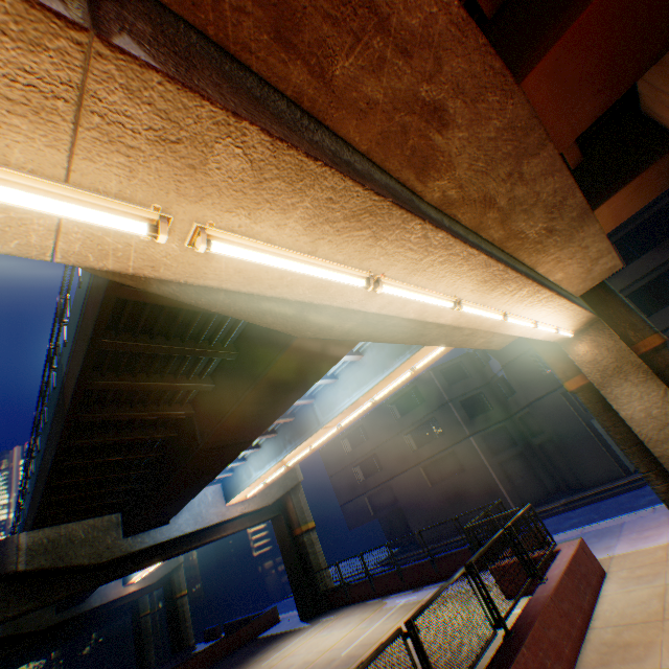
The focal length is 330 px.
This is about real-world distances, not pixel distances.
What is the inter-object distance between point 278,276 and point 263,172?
1.15m

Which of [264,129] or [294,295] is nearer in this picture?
[264,129]

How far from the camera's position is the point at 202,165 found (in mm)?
2260

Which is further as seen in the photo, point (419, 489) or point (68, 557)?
point (419, 489)

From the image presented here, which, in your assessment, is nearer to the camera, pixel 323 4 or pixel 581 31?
pixel 323 4

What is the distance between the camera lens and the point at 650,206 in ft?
62.8

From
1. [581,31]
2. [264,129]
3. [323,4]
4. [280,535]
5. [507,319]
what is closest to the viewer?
[264,129]

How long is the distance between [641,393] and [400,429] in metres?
21.0

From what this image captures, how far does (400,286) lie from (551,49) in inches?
139

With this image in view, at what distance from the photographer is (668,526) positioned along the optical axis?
10172mm

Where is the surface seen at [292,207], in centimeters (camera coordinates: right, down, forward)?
(-36, -107, 283)

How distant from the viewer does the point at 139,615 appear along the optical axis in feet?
149

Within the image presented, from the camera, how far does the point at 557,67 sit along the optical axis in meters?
4.48

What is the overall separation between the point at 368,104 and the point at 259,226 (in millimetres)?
1772

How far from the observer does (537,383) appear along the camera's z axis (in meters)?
22.7

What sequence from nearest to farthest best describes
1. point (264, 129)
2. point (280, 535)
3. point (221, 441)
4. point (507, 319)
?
point (264, 129), point (507, 319), point (221, 441), point (280, 535)

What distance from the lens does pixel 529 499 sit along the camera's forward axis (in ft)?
77.8

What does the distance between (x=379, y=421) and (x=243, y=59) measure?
3134 centimetres

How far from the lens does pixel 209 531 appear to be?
20281 millimetres

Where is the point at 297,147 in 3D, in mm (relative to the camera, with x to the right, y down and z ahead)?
(-269, -1351, 2422)

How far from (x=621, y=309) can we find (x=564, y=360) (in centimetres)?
240

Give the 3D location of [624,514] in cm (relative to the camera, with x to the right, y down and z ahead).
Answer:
(1160, 721, 1338)

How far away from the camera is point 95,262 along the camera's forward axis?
253 cm
